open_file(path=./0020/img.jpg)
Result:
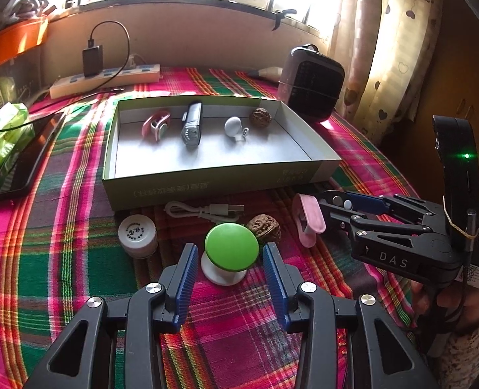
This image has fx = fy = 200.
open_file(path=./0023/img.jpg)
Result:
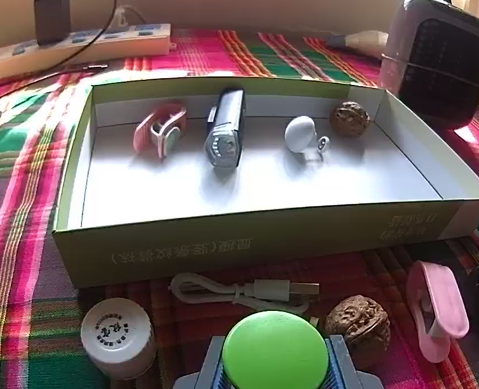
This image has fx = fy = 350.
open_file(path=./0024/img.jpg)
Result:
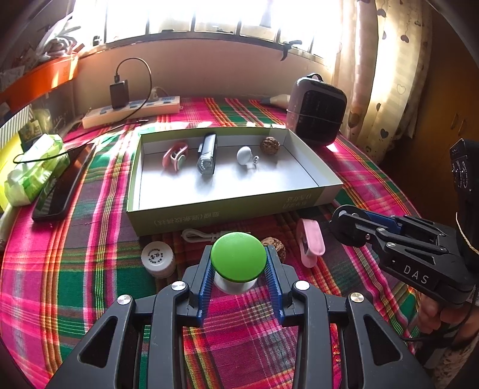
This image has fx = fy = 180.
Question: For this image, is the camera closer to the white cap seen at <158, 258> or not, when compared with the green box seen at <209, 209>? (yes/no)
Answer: Yes

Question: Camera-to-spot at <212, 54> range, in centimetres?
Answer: 42.4 cm

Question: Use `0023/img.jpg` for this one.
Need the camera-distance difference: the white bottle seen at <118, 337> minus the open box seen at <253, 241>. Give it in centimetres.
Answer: -3.9 cm

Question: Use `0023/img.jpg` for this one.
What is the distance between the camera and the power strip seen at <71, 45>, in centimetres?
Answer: 35.9 cm

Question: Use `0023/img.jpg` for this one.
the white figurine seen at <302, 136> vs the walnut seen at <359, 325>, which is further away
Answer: The white figurine

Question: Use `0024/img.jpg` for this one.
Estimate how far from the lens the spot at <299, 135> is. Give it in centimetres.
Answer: 32.4 cm

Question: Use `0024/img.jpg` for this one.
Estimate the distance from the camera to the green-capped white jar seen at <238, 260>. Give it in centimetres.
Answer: 10.1 cm

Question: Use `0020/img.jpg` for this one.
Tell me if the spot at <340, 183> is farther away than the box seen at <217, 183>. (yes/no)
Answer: Yes

